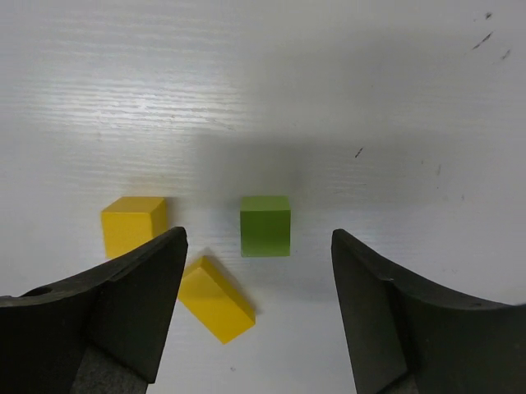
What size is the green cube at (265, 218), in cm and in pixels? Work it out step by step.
Actual span ≈ 3.2 cm
Edges: (265, 196), (265, 256)
Span in the image = 256 - 196 = 60 px
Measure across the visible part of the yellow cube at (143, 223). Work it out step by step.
Actual span ≈ 3.2 cm
Edges: (102, 229), (167, 220)
Span in the image = √((167 - 102)² + (229 - 220)²) = 66 px
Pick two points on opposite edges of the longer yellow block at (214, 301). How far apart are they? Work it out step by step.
Actual span ≈ 2.7 cm
Edges: (197, 318), (231, 286)
Span in the image = √((231 - 197)² + (318 - 286)²) = 47 px
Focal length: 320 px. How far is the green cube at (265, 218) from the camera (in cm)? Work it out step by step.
Distance from the camera = focal length × actual span / span in the image = 320 × 3.2 / 60 = 17.1 cm
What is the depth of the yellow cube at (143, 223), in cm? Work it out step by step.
Distance from the camera = focal length × actual span / span in the image = 320 × 3.2 / 66 = 15.5 cm
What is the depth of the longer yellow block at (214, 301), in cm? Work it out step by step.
Distance from the camera = focal length × actual span / span in the image = 320 × 2.7 / 47 = 18.4 cm
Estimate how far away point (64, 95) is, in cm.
16.0
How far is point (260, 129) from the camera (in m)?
0.168
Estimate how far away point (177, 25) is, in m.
0.153
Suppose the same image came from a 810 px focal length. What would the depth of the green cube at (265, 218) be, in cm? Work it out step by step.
Distance from the camera = focal length × actual span / span in the image = 810 × 3.2 / 60 = 43.2 cm
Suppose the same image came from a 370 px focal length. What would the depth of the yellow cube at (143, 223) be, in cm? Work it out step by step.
Distance from the camera = focal length × actual span / span in the image = 370 × 3.2 / 66 = 17.9 cm
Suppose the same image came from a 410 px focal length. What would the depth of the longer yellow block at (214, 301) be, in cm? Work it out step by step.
Distance from the camera = focal length × actual span / span in the image = 410 × 2.7 / 47 = 23.6 cm
